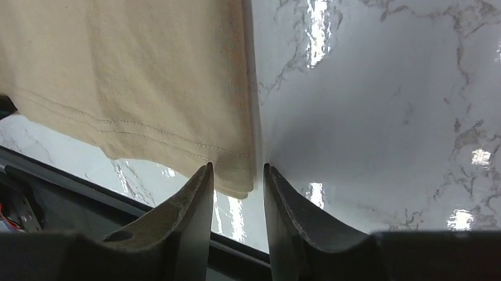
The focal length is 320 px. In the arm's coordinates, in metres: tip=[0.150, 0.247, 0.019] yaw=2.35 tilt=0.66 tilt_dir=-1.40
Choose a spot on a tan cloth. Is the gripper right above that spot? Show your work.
Tan cloth: pixel (112, 27)
Where the gripper would land: (245, 165)
Offset right in the image ≈ -0.078 m
Offset up in the image ≈ 0.056 m
Image right, in the arm's axes = (cos(yaw), sin(yaw)) = (cos(2.35), sin(2.35)) = (-0.703, 0.711)
Image up, in the arm's axes = (-sin(yaw), cos(yaw)) = (-0.711, -0.703)
Move = offset right × image right + offset up × image up = -0.078 × (-0.703, 0.711) + 0.056 × (-0.711, -0.703) = (0.015, -0.095) m
Goal = tip + move = (0.150, 0.247) + (0.015, -0.095) = (0.165, 0.152) m
Distance to move = √(0.015² + (-0.095)²) = 0.096 m
Lined up (within 0.02 m)? 0.096 ≥ 0.02, so no
